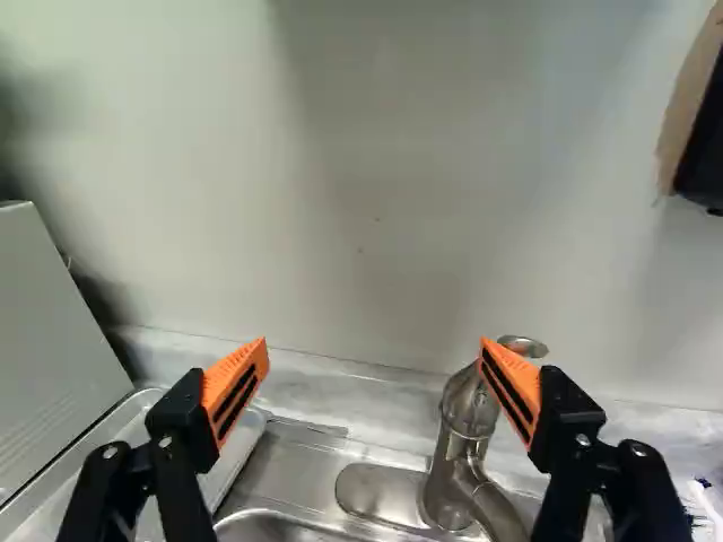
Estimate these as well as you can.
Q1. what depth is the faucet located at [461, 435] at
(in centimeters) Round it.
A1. Somewhere near 22 cm.

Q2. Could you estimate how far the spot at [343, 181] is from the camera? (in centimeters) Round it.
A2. It's 27 cm away.

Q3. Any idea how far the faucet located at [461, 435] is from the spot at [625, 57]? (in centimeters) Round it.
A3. Close to 31 cm.

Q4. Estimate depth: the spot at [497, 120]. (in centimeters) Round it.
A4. It's roughly 22 cm from the lens.

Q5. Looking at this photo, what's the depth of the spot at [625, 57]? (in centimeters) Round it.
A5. It's 18 cm away.

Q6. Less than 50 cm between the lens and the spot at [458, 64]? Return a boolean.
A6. true

